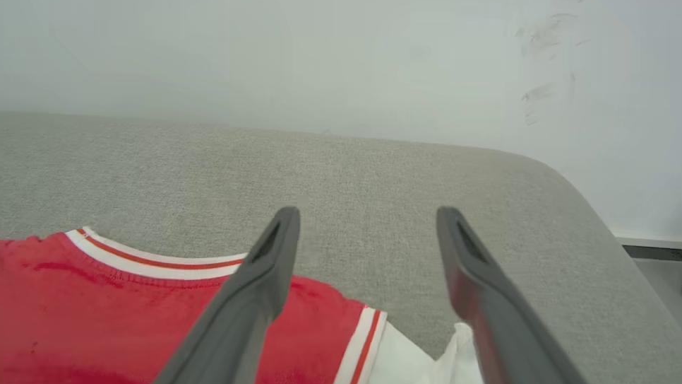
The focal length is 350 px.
Operator: What's the range from the camera to the plain white wall at pixel (266, 31) in centimeters? Number only.
Robot: 53.5
Operator: Work out how far pixel (677, 1) is from the camera's viewpoint. In centimeters, please. Number only.
Robot: 46.2
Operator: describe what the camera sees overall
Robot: Two dark gripper fingers reach over a grey, fabric-like surface with a rounded corner. A red garment with white and red striped trim lies at the lower left, with some white cloth next to it. Behind is a pale wall with a few scuff marks on the right.
Operator: What's the distance from my viewpoint to pixel (407, 203) in centimeters? Number only.
Robot: 33.2
Operator: What is the true 3D distance from the plain white wall at pixel (266, 31) to pixel (104, 59) in centimeters? Number only.
Robot: 27.7
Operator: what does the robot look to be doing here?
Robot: It looks like it's handling clothing, maybe about to grasp or fold it, though one frame can't confirm which.
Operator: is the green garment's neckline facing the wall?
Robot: The garment is red, not green, and its striped neckline is on the side toward the wall.
